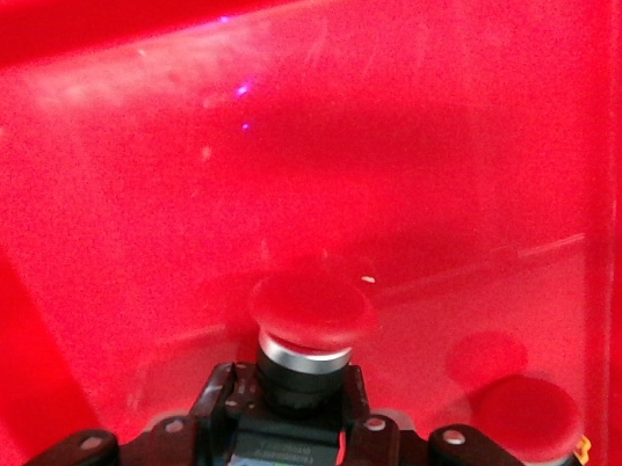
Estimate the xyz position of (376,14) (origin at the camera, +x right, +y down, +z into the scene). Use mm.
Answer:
(20, -68, 140)

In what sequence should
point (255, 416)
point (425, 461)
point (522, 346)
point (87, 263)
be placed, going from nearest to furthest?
point (425, 461) → point (255, 416) → point (87, 263) → point (522, 346)

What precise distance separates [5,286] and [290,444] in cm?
11.1

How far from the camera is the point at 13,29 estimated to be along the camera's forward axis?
0.407 ft

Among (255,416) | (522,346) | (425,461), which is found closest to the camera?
(425,461)

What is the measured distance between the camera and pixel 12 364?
0.16 metres

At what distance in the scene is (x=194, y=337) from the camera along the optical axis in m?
0.17

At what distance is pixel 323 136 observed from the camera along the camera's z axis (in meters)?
0.15

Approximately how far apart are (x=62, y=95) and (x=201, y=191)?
5.1 cm

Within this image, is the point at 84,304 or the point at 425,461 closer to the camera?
the point at 425,461

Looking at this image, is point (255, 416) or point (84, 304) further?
point (84, 304)

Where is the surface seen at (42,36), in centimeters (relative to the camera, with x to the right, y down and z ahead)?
(-7.6, -5.5, 12.8)

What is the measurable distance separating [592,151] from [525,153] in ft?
0.09

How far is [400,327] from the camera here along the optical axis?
0.18 meters

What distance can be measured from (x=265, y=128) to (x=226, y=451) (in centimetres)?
10.4

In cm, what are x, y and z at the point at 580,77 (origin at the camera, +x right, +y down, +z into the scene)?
(9.3, -5.4, 15.3)

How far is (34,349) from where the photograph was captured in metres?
0.16

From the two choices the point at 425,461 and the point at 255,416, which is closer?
the point at 425,461

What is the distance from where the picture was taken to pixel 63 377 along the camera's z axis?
0.563 feet

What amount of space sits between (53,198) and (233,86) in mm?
71

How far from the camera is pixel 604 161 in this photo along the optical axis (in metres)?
0.17

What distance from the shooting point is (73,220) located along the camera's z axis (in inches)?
6.02

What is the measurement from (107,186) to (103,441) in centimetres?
8.0
